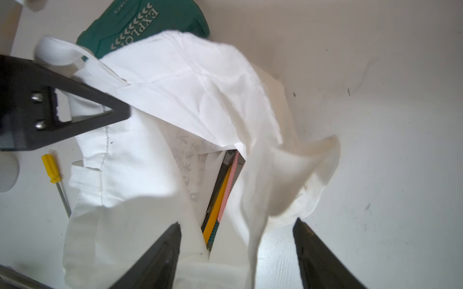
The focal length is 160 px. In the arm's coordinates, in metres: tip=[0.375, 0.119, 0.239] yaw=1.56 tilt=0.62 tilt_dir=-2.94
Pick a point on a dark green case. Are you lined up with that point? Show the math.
Dark green case: pixel (140, 22)
Where the gripper would land if it went straight down: (253, 187)
Gap right in the image ≈ -0.229 m
Gap up in the image ≈ 0.315 m
Image right, in the arm's axes = (cos(yaw), sin(yaw)) = (cos(1.56), sin(1.56)) = (0.011, 1.000)
Image up, in the arm's axes = (-sin(yaw), cos(yaw)) = (-1.000, 0.011)
Move = gap right × image right + gap up × image up = -0.229 × (0.011, 1.000) + 0.315 × (-1.000, 0.011) = (-0.318, -0.226) m
Target = tip + move = (0.375, 0.119) + (-0.318, -0.226) = (0.057, -0.107) m
Length of the move = √((-0.318)² + (-0.226)²) = 0.390 m
Lined up (within 0.02 m)? 0.390 ≥ 0.02, so no
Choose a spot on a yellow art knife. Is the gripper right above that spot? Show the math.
Yellow art knife: pixel (217, 202)
Where the gripper would land if it went straight down: (253, 187)
Gap right in the image ≈ -0.068 m
Gap up in the image ≈ -0.028 m
Image right, in the arm's axes = (cos(yaw), sin(yaw)) = (cos(1.56), sin(1.56)) = (0.011, 1.000)
Image up, in the arm's axes = (-sin(yaw), cos(yaw)) = (-1.000, 0.011)
Move = gap right × image right + gap up × image up = -0.068 × (0.011, 1.000) + (-0.028) × (-1.000, 0.011) = (0.027, -0.068) m
Target = tip + move = (0.375, 0.119) + (0.027, -0.068) = (0.402, 0.051) m
Length of the move = √(0.027² + (-0.068)²) = 0.073 m
Lined up (within 0.02 m)? 0.073 ≥ 0.02, so no
